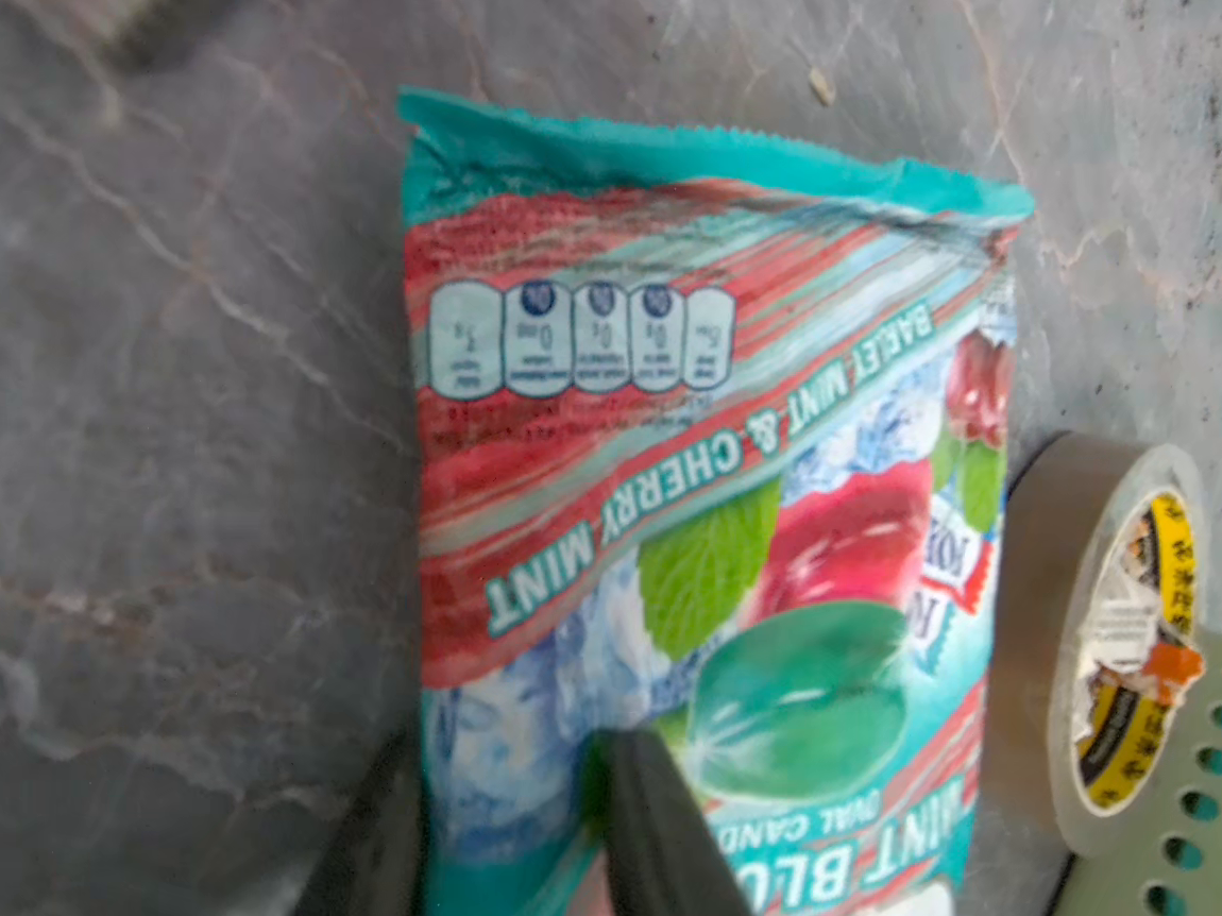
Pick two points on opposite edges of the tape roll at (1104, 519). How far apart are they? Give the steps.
True size ≈ 9.7 cm
Edge pixels: (1077, 853), (1118, 443)
Apparent size = √((1118 - 1077)² + (853 - 443)²) = 412 px
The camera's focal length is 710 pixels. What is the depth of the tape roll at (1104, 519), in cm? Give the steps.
Distance = focal length · true size / apparent size = 710 · 9.7 / 412 = 16.7 cm
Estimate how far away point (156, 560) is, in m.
0.080
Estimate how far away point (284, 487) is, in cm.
8.6
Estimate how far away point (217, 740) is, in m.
0.085
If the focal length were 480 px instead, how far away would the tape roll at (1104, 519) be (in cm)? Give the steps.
Distance = focal length · true size / apparent size = 480 · 9.7 / 412 = 11.3 cm
